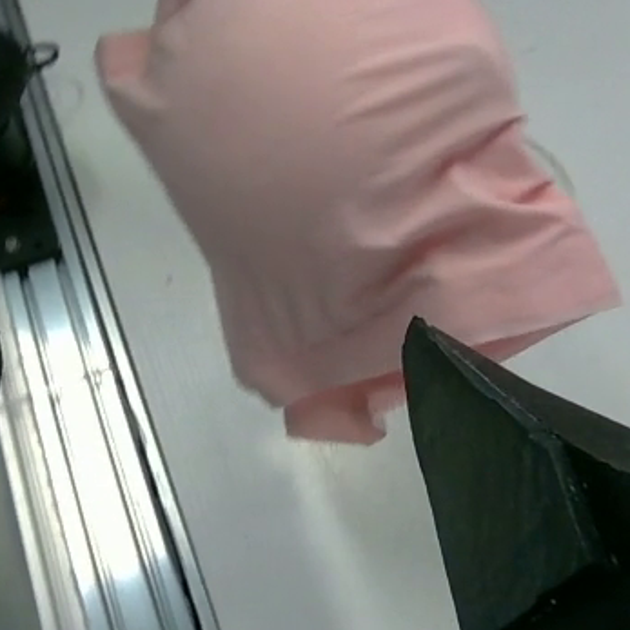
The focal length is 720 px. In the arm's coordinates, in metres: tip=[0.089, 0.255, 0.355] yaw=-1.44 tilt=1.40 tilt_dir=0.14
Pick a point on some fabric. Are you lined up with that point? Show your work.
Fabric: at (315, 91)
Spot straight below the gripper: (251, 554)
Gap right in the picture ≈ 0.029 m
Gap up in the picture ≈ 0.082 m
Picture right, in the arm's axes = (cos(yaw), sin(yaw)) = (cos(-1.44), sin(-1.44)) = (0.130, -0.991)
Picture up, in the arm's axes = (-sin(yaw), cos(yaw)) = (0.991, 0.130)
Move = gap right × picture right + gap up × picture up = 0.029 × (0.130, -0.991) + 0.082 × (0.991, 0.130) = (0.085, -0.018) m
New position = tip + move = (0.089, 0.255) + (0.085, -0.018) = (0.174, 0.237) m
Distance to move = √(0.085² + (-0.018)²) = 0.087 m
Lined up (within 0.02 m)? 0.087 ≥ 0.02, so no
